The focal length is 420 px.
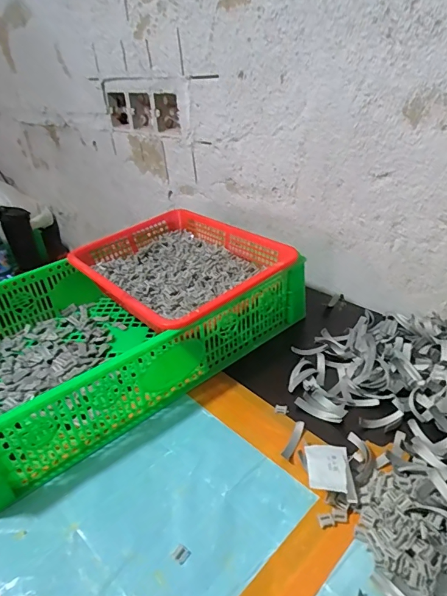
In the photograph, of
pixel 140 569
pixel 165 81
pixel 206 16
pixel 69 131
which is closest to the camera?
pixel 140 569

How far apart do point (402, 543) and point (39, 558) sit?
303 mm

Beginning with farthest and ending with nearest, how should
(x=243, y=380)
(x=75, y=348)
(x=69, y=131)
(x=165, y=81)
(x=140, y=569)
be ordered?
1. (x=69, y=131)
2. (x=165, y=81)
3. (x=75, y=348)
4. (x=243, y=380)
5. (x=140, y=569)

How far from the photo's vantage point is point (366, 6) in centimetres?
47.9

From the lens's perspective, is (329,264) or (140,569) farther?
(329,264)

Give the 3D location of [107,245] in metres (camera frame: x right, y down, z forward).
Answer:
(-0.190, -0.085, 0.694)

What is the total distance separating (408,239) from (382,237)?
3.6 centimetres

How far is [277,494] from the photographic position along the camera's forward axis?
1.300 feet

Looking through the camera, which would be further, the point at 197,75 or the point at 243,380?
the point at 197,75

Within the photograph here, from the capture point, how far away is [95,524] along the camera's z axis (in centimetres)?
38.4

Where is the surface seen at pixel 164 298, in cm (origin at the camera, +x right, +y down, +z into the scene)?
(-8.8, 0.1, 63.4)

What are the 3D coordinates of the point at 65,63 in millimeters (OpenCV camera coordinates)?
(-352, -522, 943)

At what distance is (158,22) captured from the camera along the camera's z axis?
0.720m

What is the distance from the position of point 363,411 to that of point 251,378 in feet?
0.449

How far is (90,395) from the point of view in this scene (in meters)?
0.440

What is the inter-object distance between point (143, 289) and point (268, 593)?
0.429 metres

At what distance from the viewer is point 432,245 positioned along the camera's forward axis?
21.28 inches

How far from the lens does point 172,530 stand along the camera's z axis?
374 mm

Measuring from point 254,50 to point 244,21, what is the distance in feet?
0.132

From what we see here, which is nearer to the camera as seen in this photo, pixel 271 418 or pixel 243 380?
pixel 271 418

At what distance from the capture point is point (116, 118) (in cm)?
96.5

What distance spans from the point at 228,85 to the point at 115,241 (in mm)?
308

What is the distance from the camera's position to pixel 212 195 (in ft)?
2.652
